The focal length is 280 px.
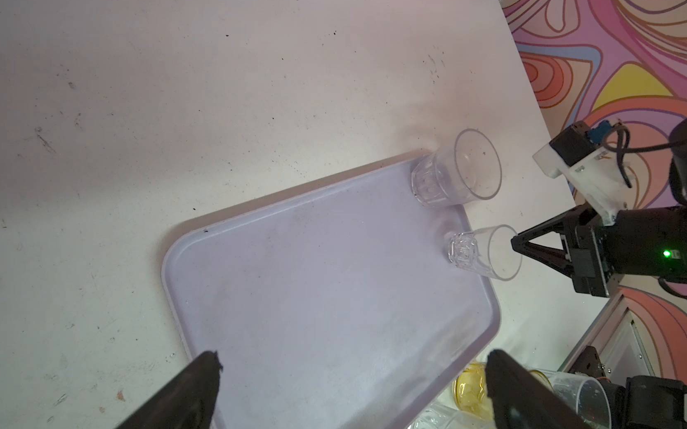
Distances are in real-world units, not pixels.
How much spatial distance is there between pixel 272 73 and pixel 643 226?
39.4 centimetres

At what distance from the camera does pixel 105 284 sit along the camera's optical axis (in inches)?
9.06

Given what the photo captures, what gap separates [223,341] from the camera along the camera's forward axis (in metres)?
0.257

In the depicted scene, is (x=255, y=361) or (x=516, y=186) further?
(x=516, y=186)

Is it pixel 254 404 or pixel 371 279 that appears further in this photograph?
pixel 371 279

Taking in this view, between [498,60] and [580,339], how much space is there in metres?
0.543

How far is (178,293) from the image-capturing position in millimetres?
248

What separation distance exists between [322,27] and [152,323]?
1.225ft

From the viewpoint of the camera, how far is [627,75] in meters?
0.519

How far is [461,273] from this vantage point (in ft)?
1.324

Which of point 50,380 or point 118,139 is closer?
point 50,380

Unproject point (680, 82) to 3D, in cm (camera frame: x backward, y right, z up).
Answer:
(-46.7, 59.9, 21.9)

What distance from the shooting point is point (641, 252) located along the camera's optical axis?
230mm

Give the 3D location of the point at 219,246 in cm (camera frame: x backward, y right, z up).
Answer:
(-26.8, -11.8, -2.9)

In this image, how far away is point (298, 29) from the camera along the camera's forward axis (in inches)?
14.01

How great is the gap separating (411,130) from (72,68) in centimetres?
37.7

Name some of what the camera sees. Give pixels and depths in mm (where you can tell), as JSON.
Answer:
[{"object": "pale lilac tray", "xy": [318, 310], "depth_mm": 300}, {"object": "clear glass", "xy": [460, 169]}]

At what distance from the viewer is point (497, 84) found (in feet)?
1.786
